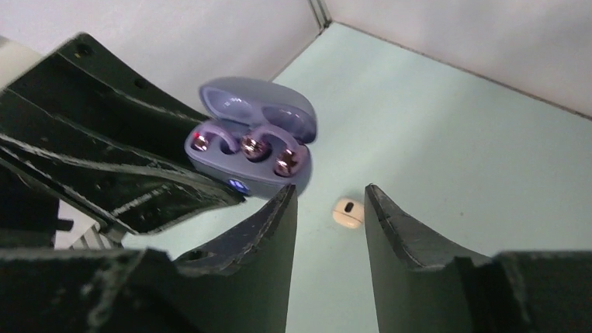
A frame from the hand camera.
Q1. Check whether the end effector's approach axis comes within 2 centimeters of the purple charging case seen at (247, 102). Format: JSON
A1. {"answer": false}

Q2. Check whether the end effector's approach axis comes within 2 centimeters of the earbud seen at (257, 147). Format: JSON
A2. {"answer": false}

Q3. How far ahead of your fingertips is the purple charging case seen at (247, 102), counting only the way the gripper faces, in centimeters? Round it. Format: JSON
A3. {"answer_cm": 3}

